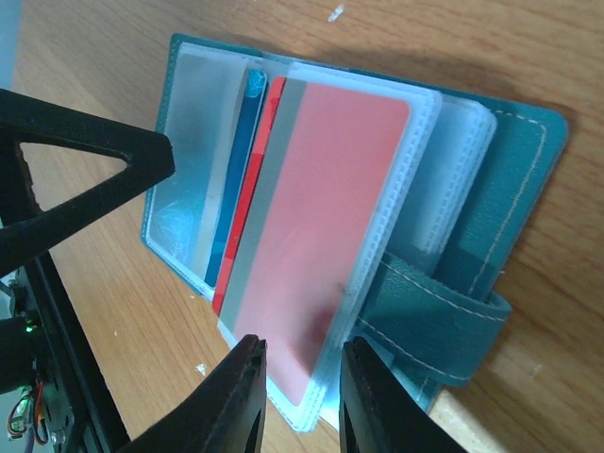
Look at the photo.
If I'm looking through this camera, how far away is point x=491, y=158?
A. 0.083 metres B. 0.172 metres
A. 0.083 metres
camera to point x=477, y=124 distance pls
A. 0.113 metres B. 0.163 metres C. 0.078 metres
C. 0.078 metres
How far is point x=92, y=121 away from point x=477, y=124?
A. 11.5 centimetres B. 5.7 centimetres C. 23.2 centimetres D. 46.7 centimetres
A. 11.5 centimetres
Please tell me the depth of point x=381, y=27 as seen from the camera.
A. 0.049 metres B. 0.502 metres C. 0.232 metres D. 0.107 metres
D. 0.107 metres
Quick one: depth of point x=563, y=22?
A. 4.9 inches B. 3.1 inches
B. 3.1 inches
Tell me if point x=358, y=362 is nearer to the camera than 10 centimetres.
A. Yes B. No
A. Yes
